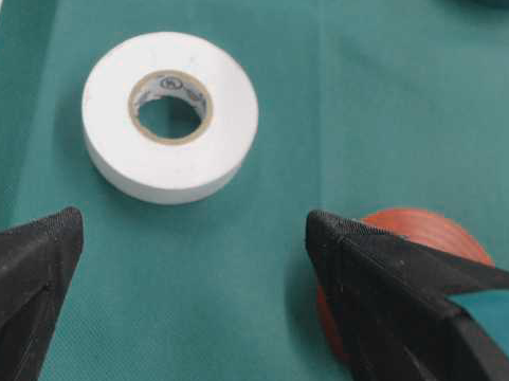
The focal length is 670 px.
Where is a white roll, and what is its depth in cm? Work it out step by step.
Position in the image: (153, 168)
Edge pixels: (83, 118), (257, 118)
Span in pixels = 257 - 83 = 174 px
True span ≈ 7.3 cm
Distance from the camera = focal length · true span / span in pixels = 670 · 7.3 / 174 = 28.1 cm
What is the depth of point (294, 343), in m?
0.27
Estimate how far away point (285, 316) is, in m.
0.28
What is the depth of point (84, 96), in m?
0.28
